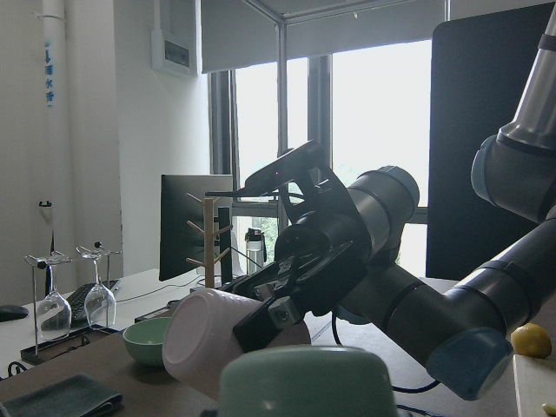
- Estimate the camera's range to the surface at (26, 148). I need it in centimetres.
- roughly 267 cm
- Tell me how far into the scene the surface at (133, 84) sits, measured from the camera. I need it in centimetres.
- roughly 254 cm
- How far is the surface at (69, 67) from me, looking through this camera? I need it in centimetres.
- roughly 252 cm
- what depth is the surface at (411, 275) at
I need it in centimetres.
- roughly 49 cm
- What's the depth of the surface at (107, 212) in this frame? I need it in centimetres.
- roughly 254 cm
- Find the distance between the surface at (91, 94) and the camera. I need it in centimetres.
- roughly 248 cm
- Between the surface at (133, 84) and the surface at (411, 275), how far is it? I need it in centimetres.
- roughly 247 cm
